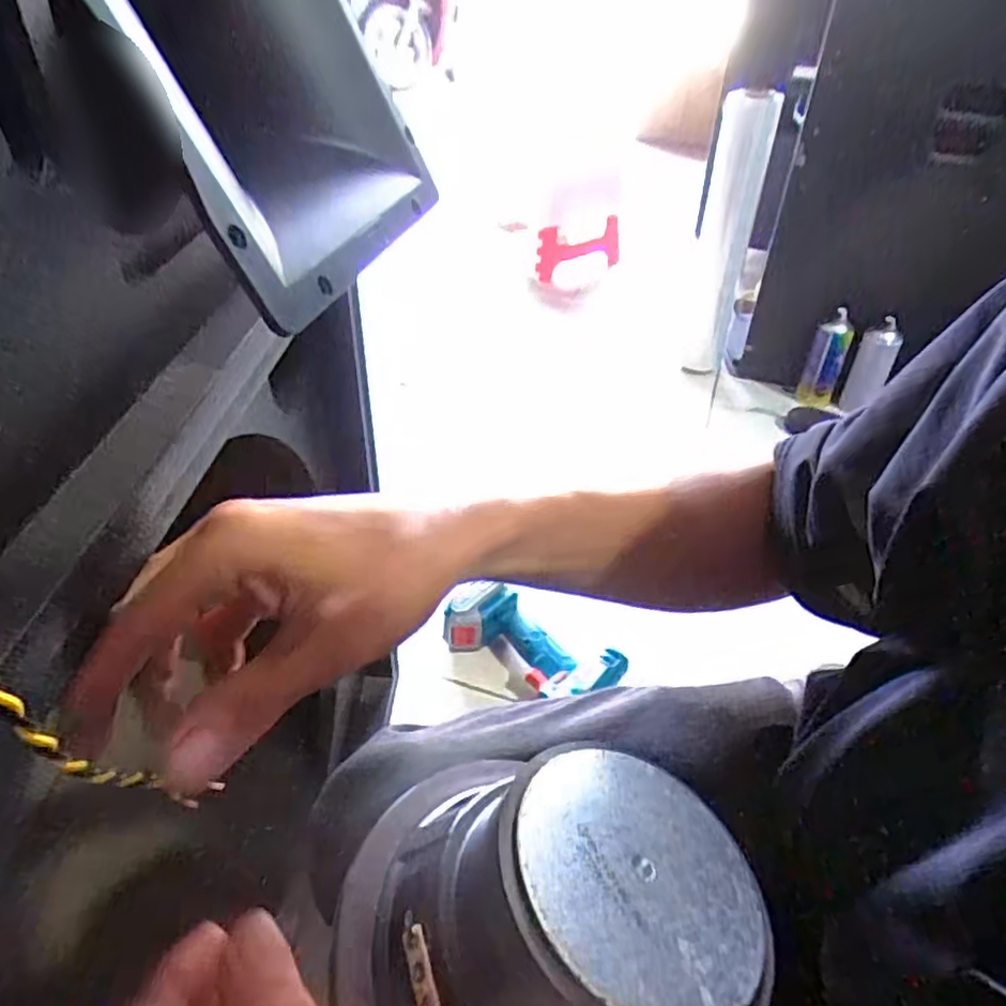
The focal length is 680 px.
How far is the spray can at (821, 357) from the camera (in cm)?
126.3
